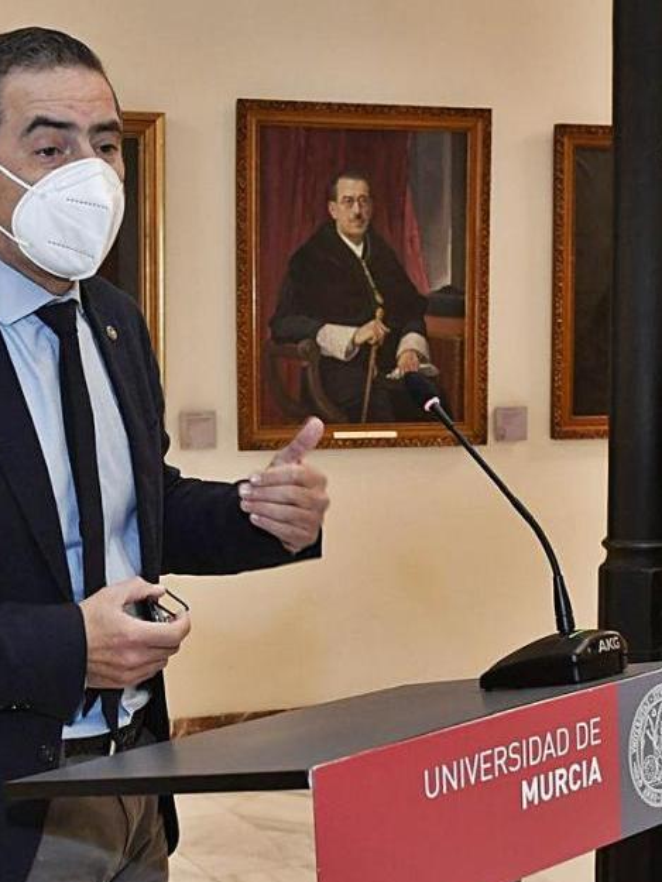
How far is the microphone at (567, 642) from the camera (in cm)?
169.8
